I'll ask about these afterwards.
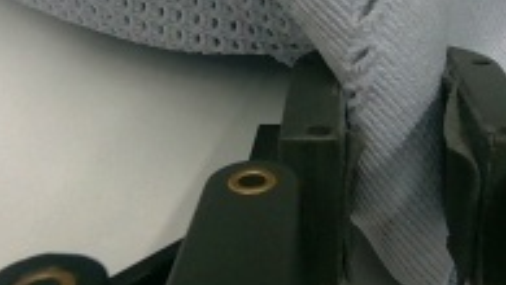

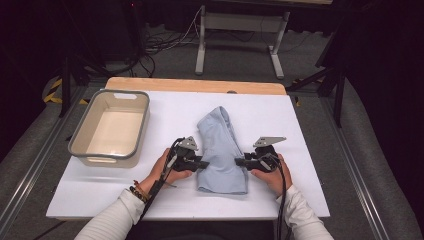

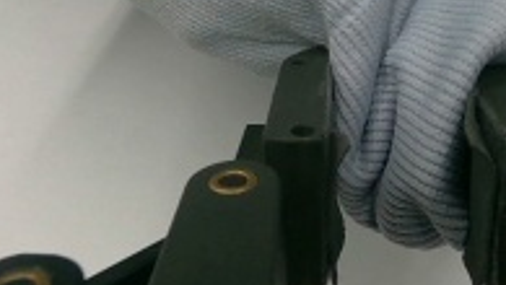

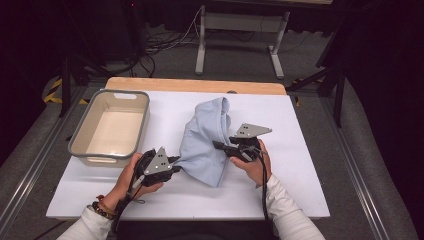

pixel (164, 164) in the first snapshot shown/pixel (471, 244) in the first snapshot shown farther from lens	Pixel (164, 164) in the first snapshot shown.
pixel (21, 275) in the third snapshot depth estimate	6.7 cm.
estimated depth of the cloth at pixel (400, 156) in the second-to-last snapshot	9.6 cm.
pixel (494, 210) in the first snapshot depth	7.7 cm.
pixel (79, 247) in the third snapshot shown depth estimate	20.3 cm.
